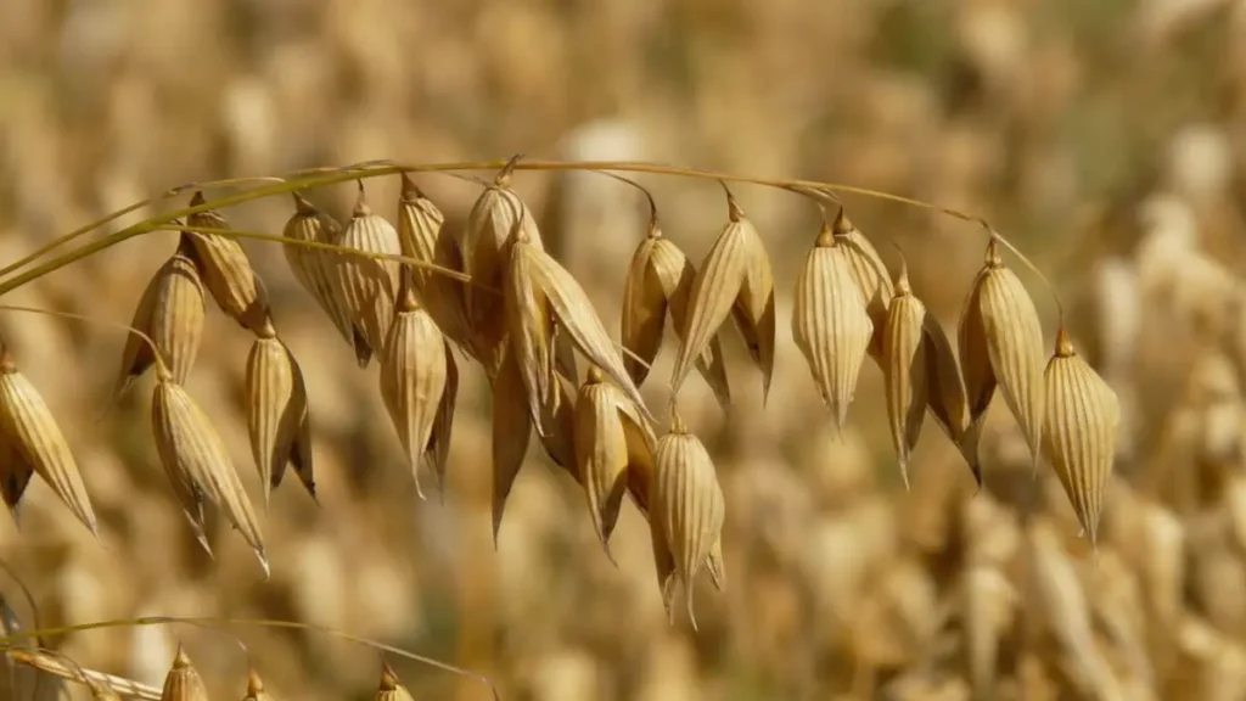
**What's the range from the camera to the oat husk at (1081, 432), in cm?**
That's 27.0 centimetres.

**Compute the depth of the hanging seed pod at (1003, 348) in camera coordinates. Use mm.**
Looks like 268 millimetres.

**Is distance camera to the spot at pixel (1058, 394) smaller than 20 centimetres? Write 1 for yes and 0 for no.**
0

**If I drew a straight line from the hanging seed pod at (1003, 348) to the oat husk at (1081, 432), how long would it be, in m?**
Around 0.012 metres, point to point.

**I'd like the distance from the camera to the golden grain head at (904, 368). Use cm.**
About 26.9 centimetres from the camera.

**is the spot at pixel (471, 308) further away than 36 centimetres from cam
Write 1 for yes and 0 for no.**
0

